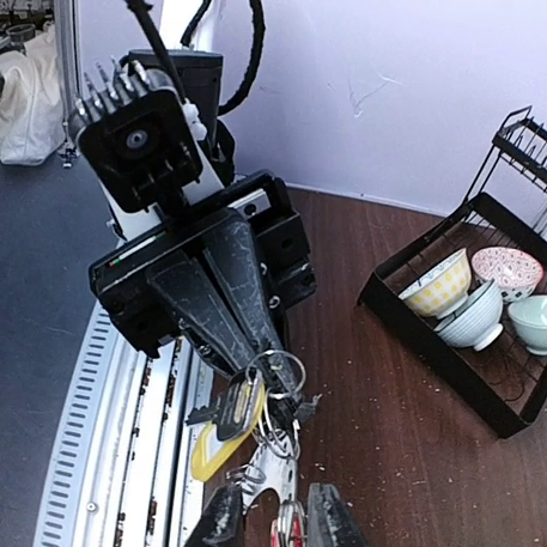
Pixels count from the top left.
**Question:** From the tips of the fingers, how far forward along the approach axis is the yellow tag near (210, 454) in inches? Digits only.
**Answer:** 1.2

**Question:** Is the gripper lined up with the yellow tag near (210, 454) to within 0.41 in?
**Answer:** nope

